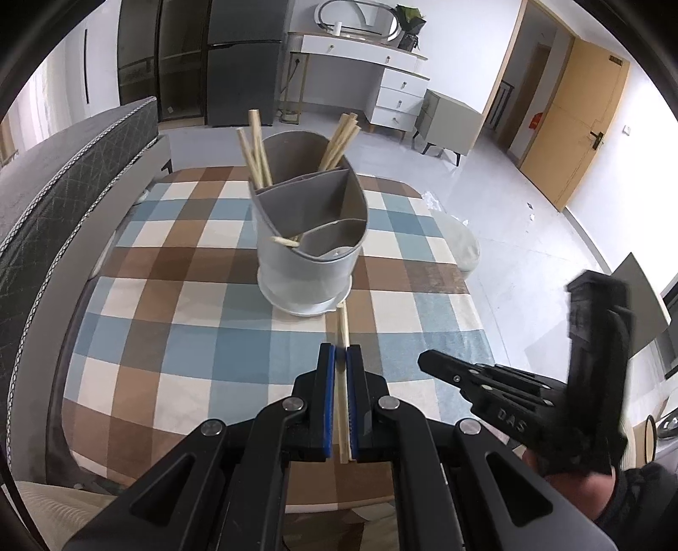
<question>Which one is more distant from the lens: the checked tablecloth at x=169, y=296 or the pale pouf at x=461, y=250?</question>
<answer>The pale pouf is the more distant one.</answer>
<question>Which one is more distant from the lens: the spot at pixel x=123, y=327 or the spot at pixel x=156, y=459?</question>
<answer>The spot at pixel x=123, y=327 is the more distant one.</answer>
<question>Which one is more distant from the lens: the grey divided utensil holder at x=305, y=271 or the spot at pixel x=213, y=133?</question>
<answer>The spot at pixel x=213, y=133 is the more distant one.</answer>
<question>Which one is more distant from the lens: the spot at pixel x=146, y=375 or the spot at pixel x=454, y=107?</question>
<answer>The spot at pixel x=454, y=107 is the more distant one.</answer>
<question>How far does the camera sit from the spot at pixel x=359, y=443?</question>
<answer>6.7cm.</answer>
